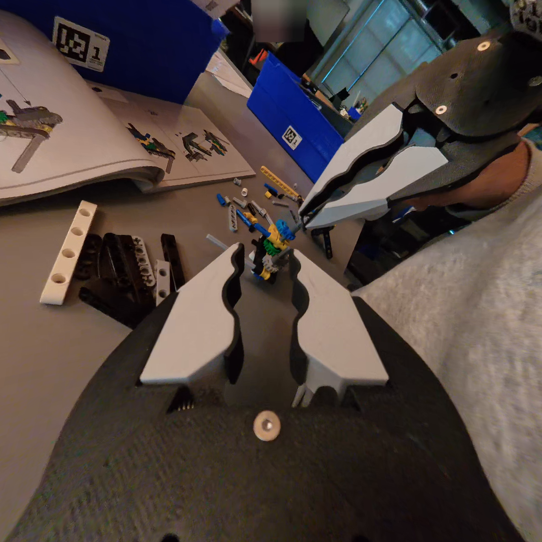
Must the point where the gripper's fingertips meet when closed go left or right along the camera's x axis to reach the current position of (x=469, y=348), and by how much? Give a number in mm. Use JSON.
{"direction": "right", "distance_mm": 109}

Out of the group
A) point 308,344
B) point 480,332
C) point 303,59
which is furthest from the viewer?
point 303,59

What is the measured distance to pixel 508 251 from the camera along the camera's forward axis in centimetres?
14.1

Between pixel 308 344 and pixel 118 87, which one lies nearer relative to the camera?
pixel 308 344

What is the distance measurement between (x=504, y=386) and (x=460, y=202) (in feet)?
0.52

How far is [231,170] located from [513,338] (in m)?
0.30

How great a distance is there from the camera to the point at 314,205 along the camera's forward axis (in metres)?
0.19

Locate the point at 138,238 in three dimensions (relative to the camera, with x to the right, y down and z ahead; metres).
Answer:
(-0.091, -0.022, 0.156)

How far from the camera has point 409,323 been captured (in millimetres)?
171

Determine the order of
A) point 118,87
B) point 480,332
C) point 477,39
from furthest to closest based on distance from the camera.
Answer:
point 118,87, point 477,39, point 480,332

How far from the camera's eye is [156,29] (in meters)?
0.21

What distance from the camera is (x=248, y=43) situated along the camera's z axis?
2.02 metres

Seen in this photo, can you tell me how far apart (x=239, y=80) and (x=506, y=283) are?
732 mm

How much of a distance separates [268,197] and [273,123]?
0.29 m

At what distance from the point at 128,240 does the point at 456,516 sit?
17.5 cm

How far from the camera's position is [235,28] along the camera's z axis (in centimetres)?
203.5

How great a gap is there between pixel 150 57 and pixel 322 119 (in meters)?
0.34

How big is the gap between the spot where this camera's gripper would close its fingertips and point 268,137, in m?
0.44

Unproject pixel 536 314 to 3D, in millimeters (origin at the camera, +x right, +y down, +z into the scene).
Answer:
(125, 20, 107)

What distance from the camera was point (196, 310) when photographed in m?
0.09

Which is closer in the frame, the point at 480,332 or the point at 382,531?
the point at 382,531

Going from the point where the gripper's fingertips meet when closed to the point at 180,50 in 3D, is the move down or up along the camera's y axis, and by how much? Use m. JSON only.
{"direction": "up", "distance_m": 0.219}

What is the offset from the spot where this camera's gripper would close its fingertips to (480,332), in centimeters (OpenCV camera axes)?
(11.4, 4.8, -2.9)

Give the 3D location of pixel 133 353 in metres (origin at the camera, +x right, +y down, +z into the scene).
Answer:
(-0.042, 0.025, 0.070)

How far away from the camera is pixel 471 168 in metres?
0.14

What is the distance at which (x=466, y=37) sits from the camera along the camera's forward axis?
4.07 meters

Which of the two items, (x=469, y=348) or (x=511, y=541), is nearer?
(x=511, y=541)
